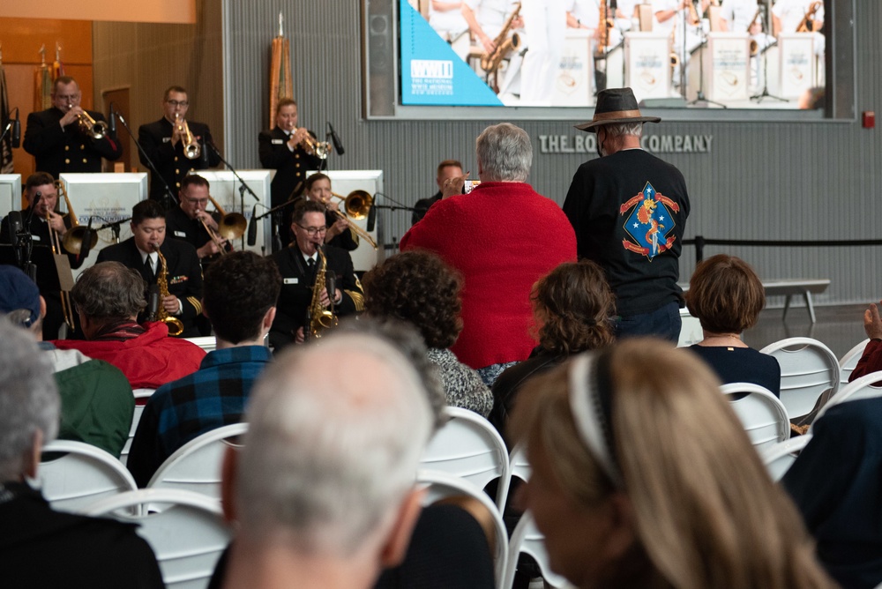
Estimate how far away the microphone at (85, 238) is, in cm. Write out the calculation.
Edge pixels: (89, 218), (84, 259)
Actual span across the view ≈ 23.8 cm
Apparent span = √((89 − 84)² + (259 − 218)²) = 41 px
Focal length ≈ 2080 px
Distance = focal length × actual span ÷ apparent span = 2080 × 23.8 ÷ 41 = 1207.4 cm
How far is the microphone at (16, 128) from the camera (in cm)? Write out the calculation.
Edge pixels: (16, 108), (15, 148)
Actual span across the view ≈ 28.0 cm
Apparent span = √((16 − 15)² + (148 − 108)²) = 40 px
Distance = focal length × actual span ÷ apparent span = 2080 × 28.0 ÷ 40 = 1456.0 cm
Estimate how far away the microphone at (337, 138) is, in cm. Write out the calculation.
Edge pixels: (327, 122), (344, 154)
Actual span across the view ≈ 28.7 cm
Apparent span = √((344 − 327)² + (154 − 122)²) = 36 px
Distance = focal length × actual span ÷ apparent span = 2080 × 28.7 ÷ 36 = 1658.2 cm
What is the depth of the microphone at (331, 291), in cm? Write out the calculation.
Edge pixels: (330, 270), (331, 311)
Actual span across the view ≈ 21.3 cm
Apparent span = √((331 − 330)² + (311 − 270)²) = 41 px
Distance = focal length × actual span ÷ apparent span = 2080 × 21.3 ÷ 41 = 1080.6 cm
